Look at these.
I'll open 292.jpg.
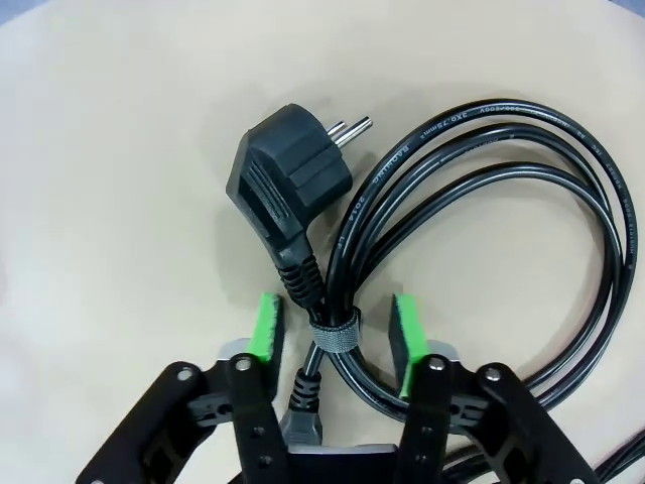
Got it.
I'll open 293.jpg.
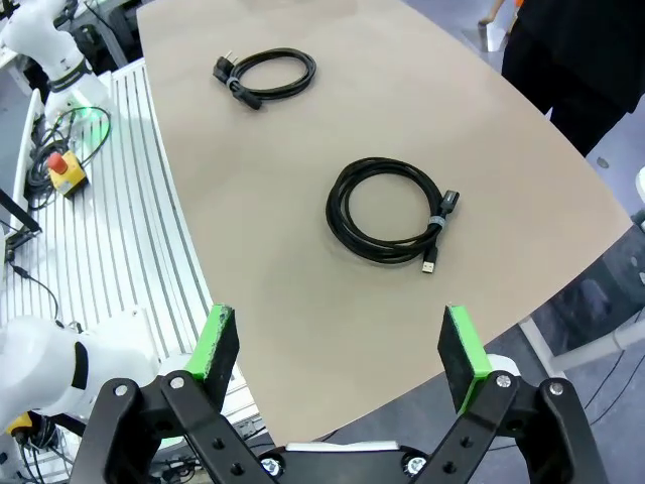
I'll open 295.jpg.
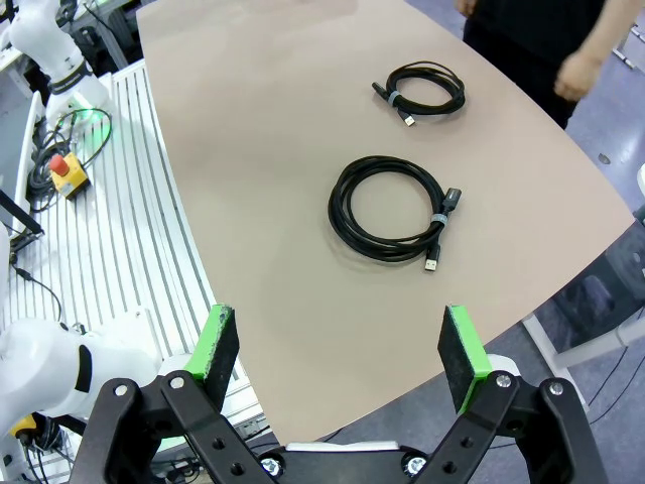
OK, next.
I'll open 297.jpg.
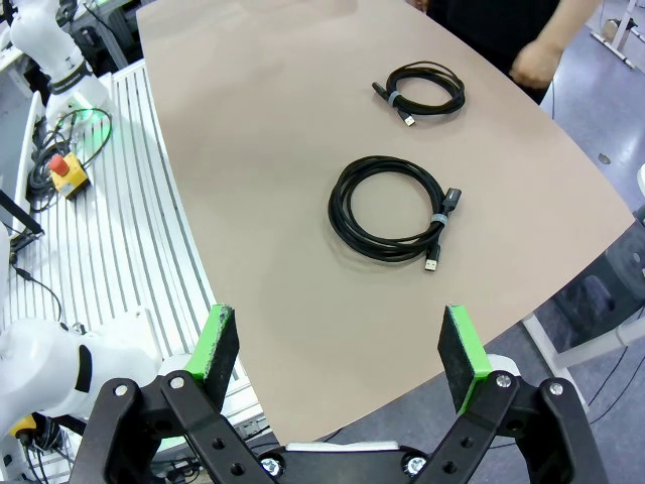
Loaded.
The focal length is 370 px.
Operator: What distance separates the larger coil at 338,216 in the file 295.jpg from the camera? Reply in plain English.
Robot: The larger coil at 338,216 in the file 295.jpg lies at roughly 0.436 m from the camera.
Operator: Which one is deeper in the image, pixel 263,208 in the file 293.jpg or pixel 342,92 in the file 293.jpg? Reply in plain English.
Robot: Of pixel 342,92 in the file 293.jpg and pixel 263,208 in the file 293.jpg, the more remote from the camera is pixel 342,92 in the file 293.jpg.
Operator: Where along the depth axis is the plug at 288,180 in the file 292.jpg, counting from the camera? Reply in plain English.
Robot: The range from the camera to the plug at 288,180 in the file 292.jpg is 0.108 m.
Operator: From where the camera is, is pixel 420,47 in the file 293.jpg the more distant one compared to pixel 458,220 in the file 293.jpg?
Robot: yes
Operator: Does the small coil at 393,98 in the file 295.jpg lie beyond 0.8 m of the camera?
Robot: no
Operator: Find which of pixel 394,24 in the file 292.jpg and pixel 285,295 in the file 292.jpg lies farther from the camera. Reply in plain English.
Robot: Of the two, pixel 394,24 in the file 292.jpg and pixel 285,295 in the file 292.jpg, the farther is pixel 285,295 in the file 292.jpg.
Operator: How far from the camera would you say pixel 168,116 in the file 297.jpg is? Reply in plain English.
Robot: Measured from the camera, pixel 168,116 in the file 297.jpg is 0.574 m away.
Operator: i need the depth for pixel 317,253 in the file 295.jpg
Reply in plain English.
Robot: Pixel 317,253 in the file 295.jpg sits 0.437 m from the camera.
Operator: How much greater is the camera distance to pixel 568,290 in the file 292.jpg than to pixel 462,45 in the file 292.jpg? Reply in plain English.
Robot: Compared with pixel 462,45 in the file 292.jpg, pixel 568,290 in the file 292.jpg is farther from the lens by 0.027 m.
